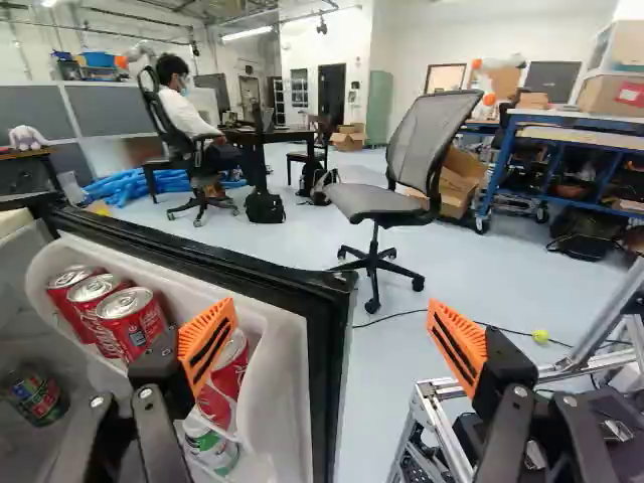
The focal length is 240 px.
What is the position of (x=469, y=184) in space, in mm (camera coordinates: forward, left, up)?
(2180, -1253, 603)

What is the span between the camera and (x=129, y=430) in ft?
0.342

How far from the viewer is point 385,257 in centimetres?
176.2

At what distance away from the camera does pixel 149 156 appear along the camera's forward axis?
319.9 cm

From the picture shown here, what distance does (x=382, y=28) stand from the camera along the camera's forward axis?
5.623m

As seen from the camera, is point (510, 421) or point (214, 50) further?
point (214, 50)

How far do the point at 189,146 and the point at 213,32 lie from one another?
21.401 ft

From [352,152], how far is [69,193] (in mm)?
5447

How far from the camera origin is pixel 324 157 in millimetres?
3275

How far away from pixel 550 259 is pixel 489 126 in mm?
2511

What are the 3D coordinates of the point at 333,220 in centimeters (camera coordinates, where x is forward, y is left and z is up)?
(241.6, -1.9, 30.2)

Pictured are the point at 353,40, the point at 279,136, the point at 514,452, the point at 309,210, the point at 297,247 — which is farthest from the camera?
the point at 353,40

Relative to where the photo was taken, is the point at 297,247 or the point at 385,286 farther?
the point at 297,247

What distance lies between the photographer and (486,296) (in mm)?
1445

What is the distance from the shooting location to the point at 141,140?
10.070ft

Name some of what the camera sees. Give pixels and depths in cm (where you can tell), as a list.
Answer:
- grey office chair [378,202]: 119.6 cm
- dark can [35,395]
- white door shelf [287,347]

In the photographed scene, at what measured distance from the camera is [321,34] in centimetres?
592.7

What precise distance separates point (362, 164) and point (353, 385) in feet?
15.192
